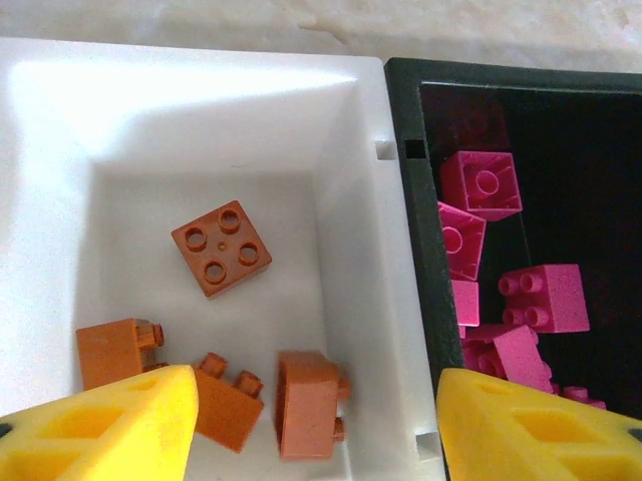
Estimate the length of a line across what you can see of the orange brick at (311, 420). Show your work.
Actual size ≈ 4.4 cm
Edges: (310, 459), (314, 352)
Size in the image = √((314 − 310)² + (459 − 352)²) = 107 px
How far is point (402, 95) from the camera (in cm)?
13.3
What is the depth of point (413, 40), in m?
0.238
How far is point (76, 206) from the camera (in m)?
0.148
